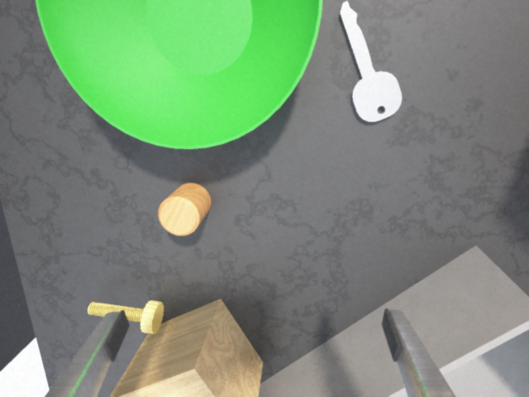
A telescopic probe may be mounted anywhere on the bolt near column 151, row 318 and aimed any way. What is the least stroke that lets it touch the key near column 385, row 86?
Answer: 16.1 centimeters
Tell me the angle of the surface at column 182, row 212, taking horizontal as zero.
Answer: 0 deg
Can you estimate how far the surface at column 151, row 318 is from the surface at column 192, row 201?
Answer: 8.5 centimeters
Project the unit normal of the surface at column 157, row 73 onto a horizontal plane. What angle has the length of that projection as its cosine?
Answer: 50 deg
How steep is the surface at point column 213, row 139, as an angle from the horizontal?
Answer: 67 deg
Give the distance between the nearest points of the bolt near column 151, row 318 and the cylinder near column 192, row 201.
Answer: 6.0 centimeters
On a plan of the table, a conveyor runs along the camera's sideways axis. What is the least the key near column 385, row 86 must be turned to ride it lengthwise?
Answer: 66 deg
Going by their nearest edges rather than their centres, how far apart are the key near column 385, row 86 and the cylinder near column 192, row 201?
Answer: 9.0 centimeters
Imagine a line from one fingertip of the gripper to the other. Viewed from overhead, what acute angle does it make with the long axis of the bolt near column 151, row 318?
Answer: 7 deg
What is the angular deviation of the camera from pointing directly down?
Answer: 20 deg
